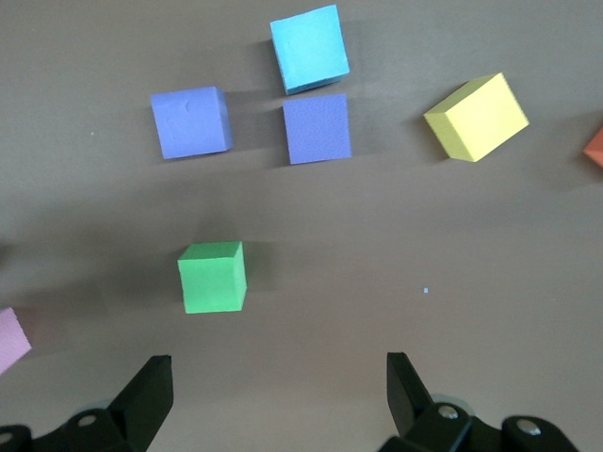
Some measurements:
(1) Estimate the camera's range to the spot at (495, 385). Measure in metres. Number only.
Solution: 0.502
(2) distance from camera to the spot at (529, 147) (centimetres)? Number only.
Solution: 42.1
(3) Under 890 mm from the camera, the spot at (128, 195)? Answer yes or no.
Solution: Yes
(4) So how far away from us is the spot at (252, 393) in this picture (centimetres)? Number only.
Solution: 49.0
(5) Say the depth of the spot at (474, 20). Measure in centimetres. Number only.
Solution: 38.4
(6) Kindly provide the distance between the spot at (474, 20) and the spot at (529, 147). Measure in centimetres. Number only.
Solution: 15.6
